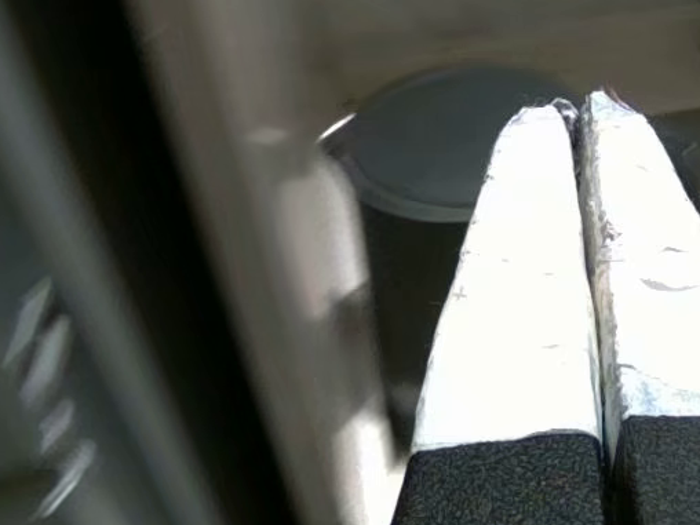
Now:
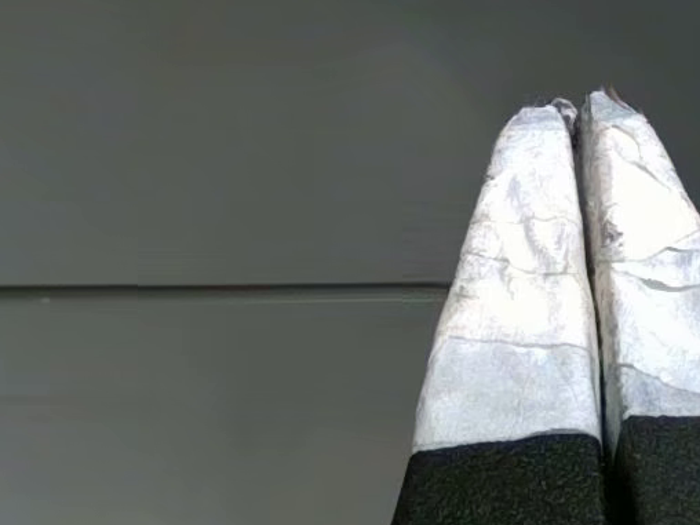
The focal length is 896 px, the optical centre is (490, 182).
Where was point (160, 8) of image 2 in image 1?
out of view
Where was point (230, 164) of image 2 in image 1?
out of view
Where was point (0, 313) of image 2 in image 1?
out of view
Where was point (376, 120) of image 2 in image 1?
out of view
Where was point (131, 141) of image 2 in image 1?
out of view
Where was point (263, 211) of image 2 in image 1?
out of view
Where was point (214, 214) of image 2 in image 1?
out of view
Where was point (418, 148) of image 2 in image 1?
out of view
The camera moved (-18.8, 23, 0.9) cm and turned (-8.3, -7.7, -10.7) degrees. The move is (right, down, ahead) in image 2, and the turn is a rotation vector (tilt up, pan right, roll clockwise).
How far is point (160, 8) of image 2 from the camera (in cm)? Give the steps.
In image 1: out of view, so can't triangulate
Depth ≈ 33.6 cm
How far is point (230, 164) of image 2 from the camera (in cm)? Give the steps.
In image 1: out of view, so can't triangulate
Depth ≈ 39.7 cm
